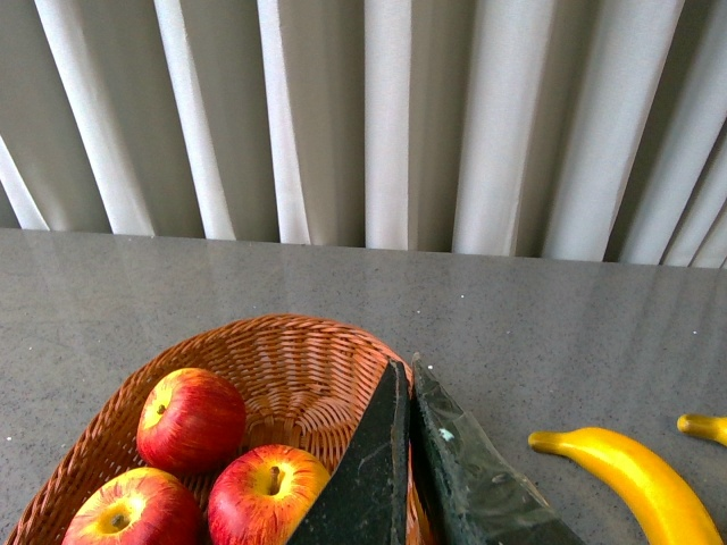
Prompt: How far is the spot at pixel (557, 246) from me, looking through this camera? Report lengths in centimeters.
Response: 65.7 cm from the camera.

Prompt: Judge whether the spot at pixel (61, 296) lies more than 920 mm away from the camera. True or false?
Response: False

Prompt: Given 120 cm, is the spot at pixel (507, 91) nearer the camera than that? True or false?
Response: True

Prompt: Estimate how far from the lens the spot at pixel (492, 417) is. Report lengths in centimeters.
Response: Estimated at 40.4 cm.

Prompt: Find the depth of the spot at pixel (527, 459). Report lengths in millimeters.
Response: The camera is 366 mm from the spot at pixel (527, 459).

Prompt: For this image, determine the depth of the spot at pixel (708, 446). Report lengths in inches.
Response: I'd estimate 14.8 in.

